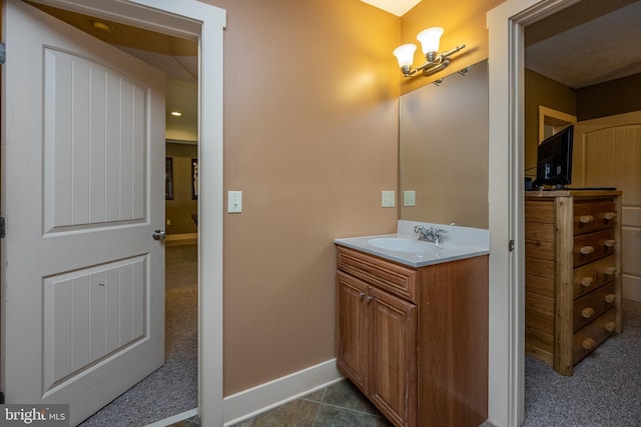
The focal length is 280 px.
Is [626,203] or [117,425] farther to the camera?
[626,203]

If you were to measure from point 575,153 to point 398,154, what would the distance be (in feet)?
9.69

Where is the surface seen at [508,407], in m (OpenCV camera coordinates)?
(0.92, 0.95, 1.34)

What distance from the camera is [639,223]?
2.97 m

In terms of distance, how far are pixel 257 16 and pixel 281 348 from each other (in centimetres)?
186

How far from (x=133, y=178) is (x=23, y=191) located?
0.48 m

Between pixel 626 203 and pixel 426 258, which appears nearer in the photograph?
pixel 426 258

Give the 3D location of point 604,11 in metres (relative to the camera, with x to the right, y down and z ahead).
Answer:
(2.07, -1.47, 2.01)

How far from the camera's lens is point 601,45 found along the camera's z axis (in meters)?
2.45

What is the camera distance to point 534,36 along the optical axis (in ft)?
7.54

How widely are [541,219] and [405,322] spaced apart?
1.40 m

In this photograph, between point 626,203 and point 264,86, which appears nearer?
point 264,86

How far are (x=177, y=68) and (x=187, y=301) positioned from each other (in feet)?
7.54

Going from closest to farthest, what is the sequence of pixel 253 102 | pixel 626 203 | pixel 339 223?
pixel 253 102 → pixel 339 223 → pixel 626 203

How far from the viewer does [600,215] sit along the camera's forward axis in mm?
2070

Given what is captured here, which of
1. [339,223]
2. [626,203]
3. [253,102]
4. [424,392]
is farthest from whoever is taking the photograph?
[626,203]

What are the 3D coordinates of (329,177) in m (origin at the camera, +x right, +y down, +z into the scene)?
(0.05, -0.23, 1.74)

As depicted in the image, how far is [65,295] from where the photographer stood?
136 centimetres

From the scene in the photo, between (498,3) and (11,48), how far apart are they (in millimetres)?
2251

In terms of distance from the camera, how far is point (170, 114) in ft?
15.5

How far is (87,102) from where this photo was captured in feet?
4.66

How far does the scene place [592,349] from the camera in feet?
6.72

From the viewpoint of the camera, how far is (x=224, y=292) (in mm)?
1444
